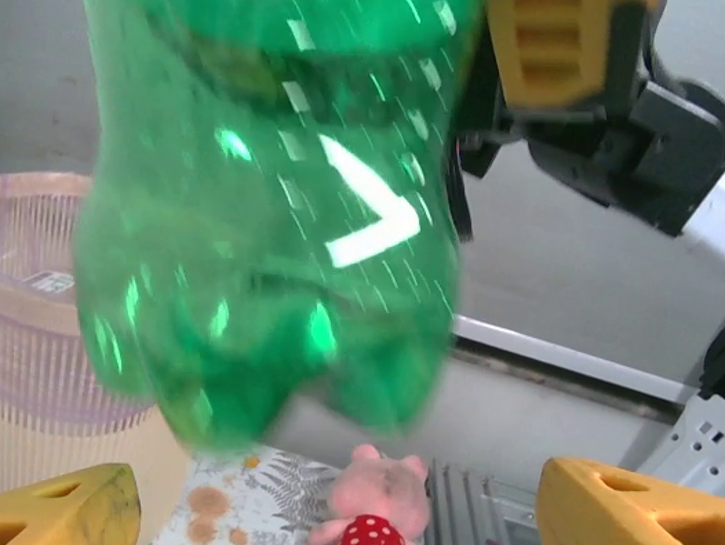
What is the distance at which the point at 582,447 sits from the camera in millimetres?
827

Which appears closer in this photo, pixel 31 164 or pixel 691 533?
pixel 691 533

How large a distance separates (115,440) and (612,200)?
13.43 inches

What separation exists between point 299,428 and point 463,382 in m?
0.26

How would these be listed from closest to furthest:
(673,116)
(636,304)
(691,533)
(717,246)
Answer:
(691,533)
(673,116)
(717,246)
(636,304)

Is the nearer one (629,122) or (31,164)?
(629,122)

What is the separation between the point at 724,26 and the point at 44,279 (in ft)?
2.55

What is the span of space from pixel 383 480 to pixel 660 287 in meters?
0.44

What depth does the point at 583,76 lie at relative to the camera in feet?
0.35

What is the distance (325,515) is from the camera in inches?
24.48

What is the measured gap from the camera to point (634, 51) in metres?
0.10

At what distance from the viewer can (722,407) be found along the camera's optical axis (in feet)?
1.22

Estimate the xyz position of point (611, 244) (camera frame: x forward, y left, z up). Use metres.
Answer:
(0.710, -0.315, 0.035)

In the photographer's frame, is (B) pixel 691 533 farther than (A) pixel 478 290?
No

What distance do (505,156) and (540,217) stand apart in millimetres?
92

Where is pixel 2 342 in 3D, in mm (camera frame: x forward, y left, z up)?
(314, 220, -43)

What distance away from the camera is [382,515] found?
560 mm

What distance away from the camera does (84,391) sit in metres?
0.33

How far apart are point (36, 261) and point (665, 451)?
0.57 meters

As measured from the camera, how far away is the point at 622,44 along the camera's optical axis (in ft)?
0.32

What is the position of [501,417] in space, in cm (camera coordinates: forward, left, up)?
(81.5, -20.5, -21.6)

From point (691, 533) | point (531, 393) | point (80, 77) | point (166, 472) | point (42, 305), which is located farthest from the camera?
point (531, 393)

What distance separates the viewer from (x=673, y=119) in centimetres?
21.9
